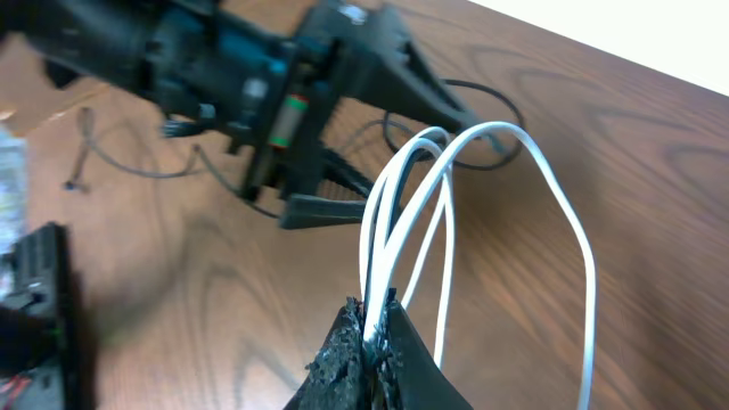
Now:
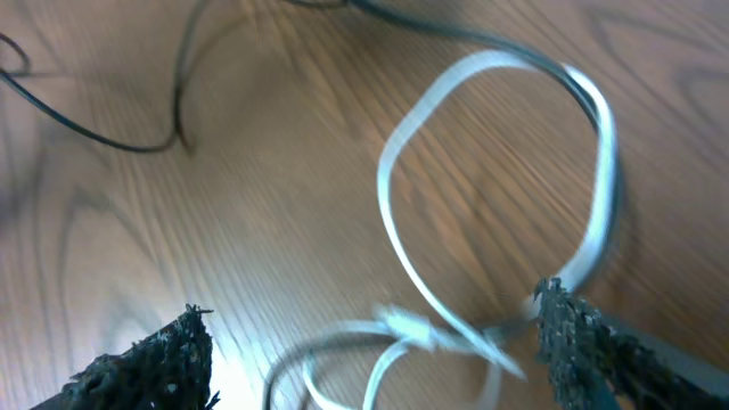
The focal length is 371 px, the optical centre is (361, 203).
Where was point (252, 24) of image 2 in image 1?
[331, 139]
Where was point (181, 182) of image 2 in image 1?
[287, 255]
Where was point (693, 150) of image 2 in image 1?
[686, 210]
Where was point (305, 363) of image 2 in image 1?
hidden
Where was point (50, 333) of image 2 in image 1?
[198, 367]
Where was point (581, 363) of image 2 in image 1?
on the gripper
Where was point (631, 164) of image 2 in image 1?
[635, 223]
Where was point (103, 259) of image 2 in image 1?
[233, 313]
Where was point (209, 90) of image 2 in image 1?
hidden
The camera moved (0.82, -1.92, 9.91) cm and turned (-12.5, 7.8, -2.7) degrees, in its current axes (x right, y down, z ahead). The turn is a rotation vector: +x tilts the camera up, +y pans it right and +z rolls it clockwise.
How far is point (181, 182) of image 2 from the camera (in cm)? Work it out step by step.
Same point in image 1: (287, 255)
Lens distortion: small
With the camera's turn undone = (287, 255) rotated by (12.5, -7.8, 2.7) degrees = (233, 169)
Shift in x = 233 - 181 = 52 px
Pixels from centre = 233 - 361 = -128 px
Depth = (focal length * move right - pixels from centre * move ahead) / shift = (371 * 0.82 - (-128) * 9.91) / 52 = (304.22 - (-1268.48)) / 52 = 1572.7 / 52 = 30.2 cm
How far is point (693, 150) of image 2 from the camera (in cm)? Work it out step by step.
Same point in image 1: (686, 210)
Lens distortion: small
With the camera's turn undone = (686, 210) rotated by (12.5, -7.8, 2.7) degrees = (611, 144)
Shift in x = 611 - 693 = -82 px
Pixels from centre = 611 - 361 = 250 px
Depth = (focal length * move right - pixels from centre * move ahead) / shift = (371 * 0.82 - 250 * 9.91) / (-82) = (304.22 - 2477.5) / (-82) = -2173.28 / (-82) = 26.5 cm
